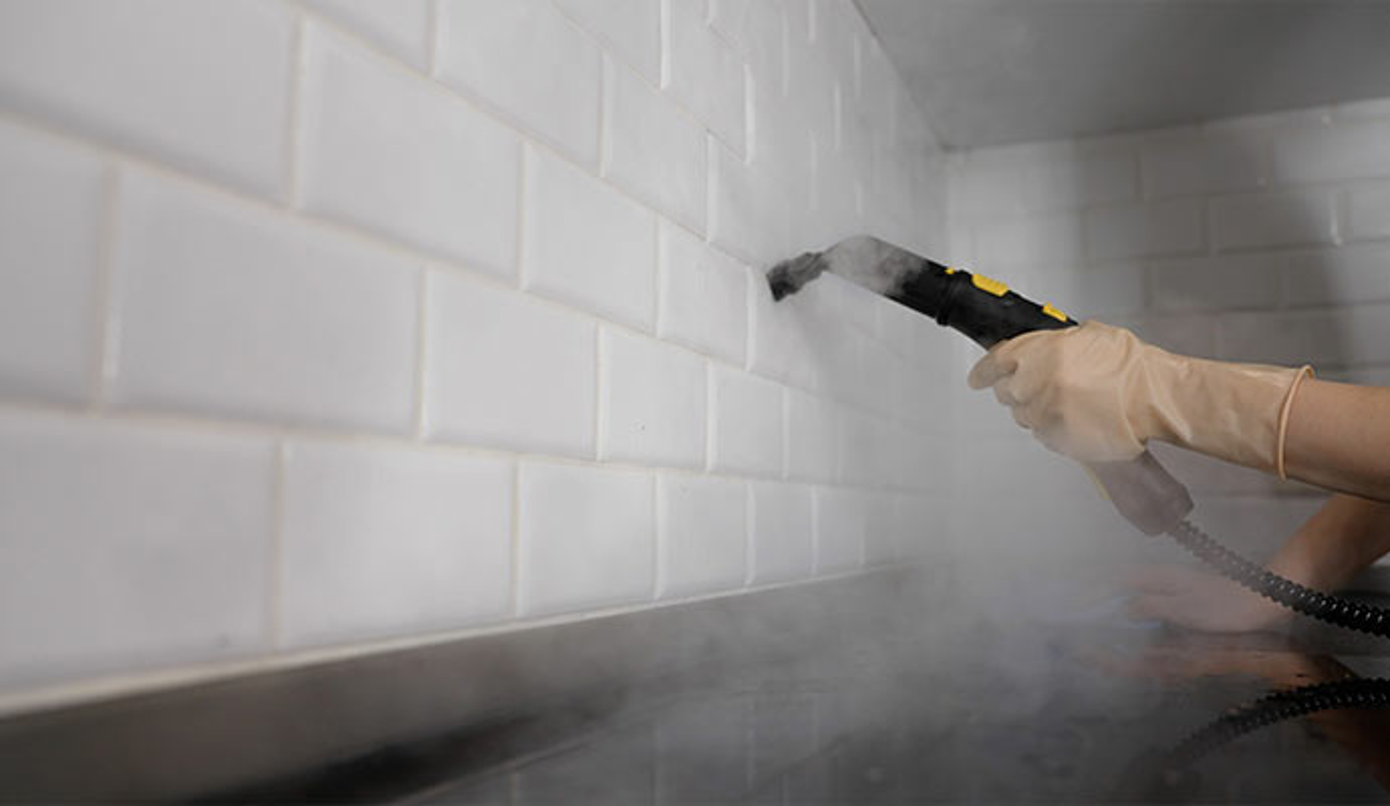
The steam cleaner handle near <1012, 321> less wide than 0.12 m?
Yes
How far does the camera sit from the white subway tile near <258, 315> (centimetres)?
47.5
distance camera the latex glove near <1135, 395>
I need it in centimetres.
80.6
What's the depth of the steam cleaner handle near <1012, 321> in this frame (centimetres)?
83.8
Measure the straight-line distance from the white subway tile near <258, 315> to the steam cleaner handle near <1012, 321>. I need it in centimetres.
53.2
